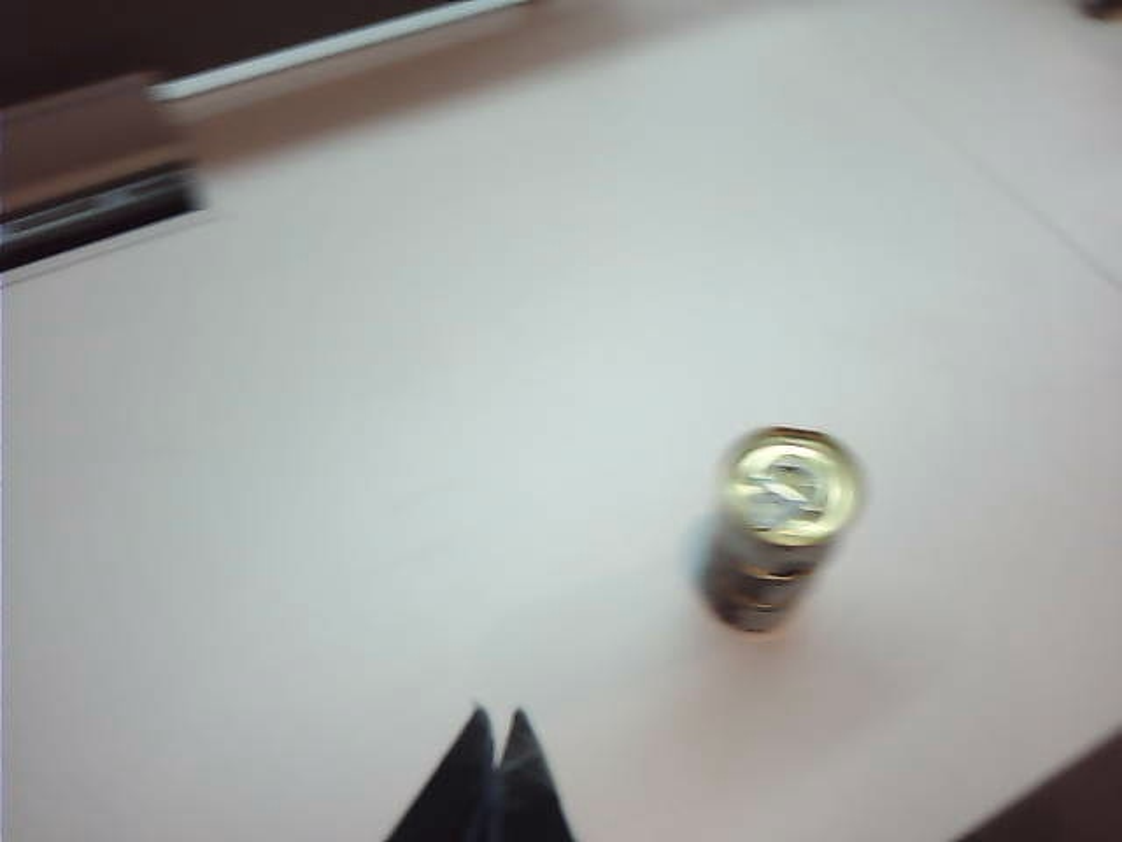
Q: I'm curious how wide the can is.
A: 5.0 centimetres.
